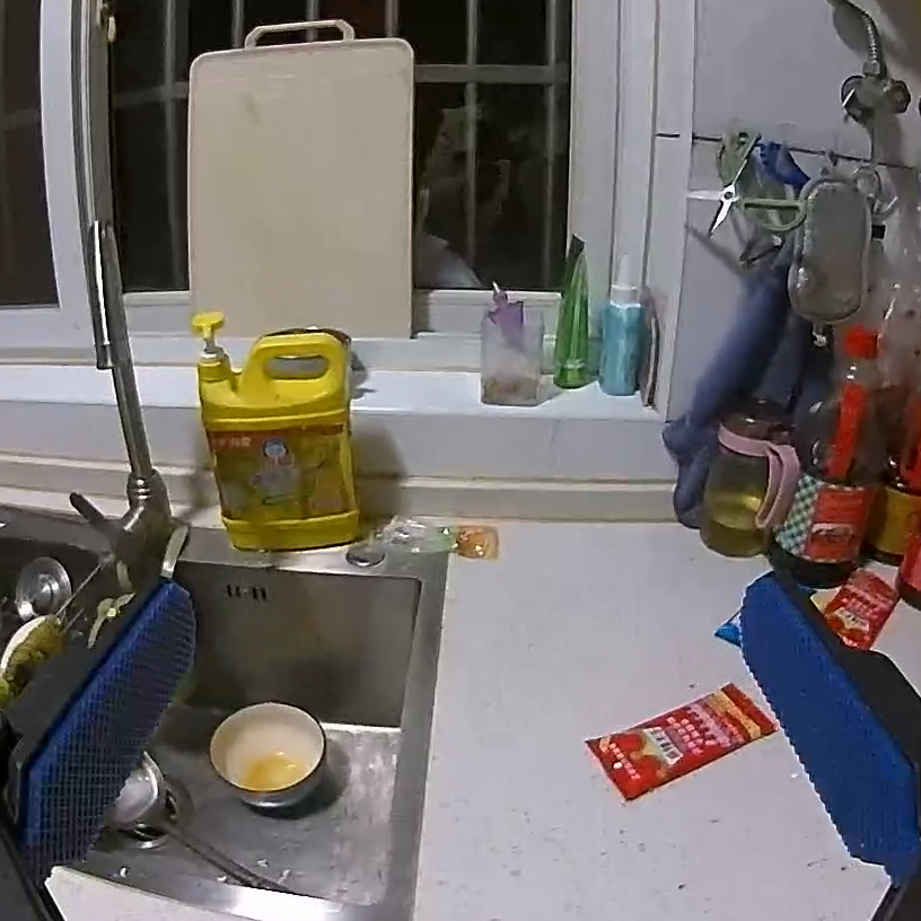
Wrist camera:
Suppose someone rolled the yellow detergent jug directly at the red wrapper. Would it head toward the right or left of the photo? right
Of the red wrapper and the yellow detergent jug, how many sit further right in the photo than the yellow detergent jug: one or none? one
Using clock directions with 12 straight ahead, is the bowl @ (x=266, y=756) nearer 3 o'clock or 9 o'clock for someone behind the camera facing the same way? 9 o'clock
